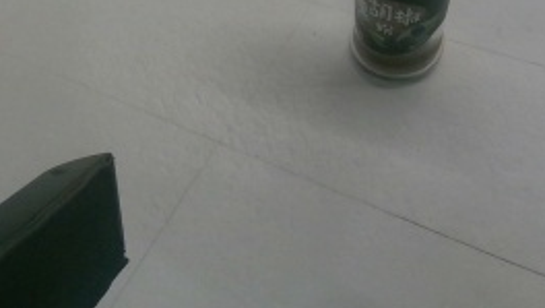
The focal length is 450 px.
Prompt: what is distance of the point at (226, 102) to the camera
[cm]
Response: 20.8 cm

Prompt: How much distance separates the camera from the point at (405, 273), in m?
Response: 0.161 m

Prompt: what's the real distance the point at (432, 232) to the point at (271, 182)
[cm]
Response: 6.6 cm

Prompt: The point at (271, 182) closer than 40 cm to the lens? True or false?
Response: true

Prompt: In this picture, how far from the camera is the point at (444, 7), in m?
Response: 0.169 m

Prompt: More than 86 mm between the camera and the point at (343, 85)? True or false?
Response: true

